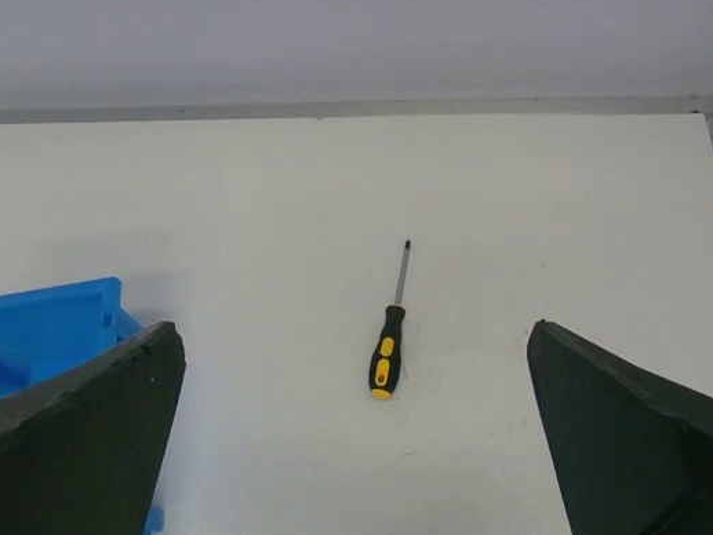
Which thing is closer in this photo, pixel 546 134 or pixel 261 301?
pixel 261 301

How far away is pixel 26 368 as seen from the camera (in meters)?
0.551

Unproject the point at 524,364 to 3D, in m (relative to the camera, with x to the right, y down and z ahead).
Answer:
(0.143, 0.082, 0.504)

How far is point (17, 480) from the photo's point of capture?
7.8cm

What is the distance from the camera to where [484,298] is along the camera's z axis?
53.6 cm

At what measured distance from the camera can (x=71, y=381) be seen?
0.337 feet

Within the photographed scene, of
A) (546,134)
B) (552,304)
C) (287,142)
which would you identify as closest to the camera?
(552,304)

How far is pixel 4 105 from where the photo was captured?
0.726 metres

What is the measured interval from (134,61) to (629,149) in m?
0.526

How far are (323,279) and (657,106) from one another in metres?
0.392

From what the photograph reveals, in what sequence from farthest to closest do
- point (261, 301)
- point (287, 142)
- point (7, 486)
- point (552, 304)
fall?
1. point (287, 142)
2. point (261, 301)
3. point (552, 304)
4. point (7, 486)

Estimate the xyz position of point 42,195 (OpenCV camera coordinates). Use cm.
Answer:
(-34.9, -8.0, 66.1)

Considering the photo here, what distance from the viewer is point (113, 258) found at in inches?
23.99

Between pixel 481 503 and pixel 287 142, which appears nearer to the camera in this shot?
pixel 481 503

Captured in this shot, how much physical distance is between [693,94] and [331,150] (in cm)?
38.4

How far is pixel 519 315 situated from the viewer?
1.721ft

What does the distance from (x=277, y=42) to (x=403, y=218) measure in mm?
221

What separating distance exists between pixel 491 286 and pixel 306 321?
172mm

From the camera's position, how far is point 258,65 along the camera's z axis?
0.632 meters

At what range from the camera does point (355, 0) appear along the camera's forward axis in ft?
1.798

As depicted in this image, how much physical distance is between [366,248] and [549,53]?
267 mm

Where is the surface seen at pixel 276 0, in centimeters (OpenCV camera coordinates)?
(-7.5, -25.0, 55.5)
